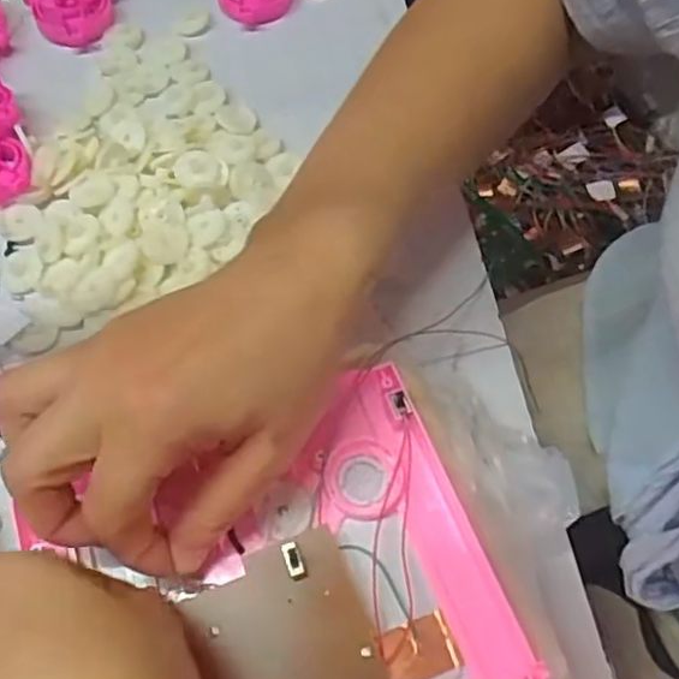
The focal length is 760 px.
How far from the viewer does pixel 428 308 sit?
37.8 centimetres

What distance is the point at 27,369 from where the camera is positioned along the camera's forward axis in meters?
0.264

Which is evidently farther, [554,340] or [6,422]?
[554,340]

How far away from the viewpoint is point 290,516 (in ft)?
0.993

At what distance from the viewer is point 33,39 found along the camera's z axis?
44.8 cm

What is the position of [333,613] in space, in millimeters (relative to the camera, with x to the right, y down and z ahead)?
(-3, 98, 280)

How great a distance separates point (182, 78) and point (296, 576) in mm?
298

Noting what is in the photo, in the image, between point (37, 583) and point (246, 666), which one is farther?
point (246, 666)

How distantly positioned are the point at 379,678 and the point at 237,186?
0.245 metres

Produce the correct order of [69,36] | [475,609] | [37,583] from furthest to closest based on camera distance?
[69,36] > [475,609] > [37,583]

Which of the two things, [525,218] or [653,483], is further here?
[525,218]

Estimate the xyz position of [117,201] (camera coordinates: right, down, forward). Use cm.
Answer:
(-11.5, -7.1, 38.0)

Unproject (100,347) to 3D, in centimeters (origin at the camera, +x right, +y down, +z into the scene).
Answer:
(-8.2, 0.3, 25.5)

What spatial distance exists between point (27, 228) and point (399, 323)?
0.200 metres

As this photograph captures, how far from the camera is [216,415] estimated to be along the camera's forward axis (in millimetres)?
242

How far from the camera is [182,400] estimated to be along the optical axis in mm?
239

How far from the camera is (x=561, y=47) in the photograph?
0.358 metres

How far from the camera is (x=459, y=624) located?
29.0 centimetres

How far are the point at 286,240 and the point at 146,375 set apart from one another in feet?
0.250

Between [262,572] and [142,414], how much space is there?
85 mm

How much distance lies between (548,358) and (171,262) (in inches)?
8.84

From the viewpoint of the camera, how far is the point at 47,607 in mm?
197

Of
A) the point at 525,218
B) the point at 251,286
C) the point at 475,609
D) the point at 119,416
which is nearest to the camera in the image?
the point at 119,416
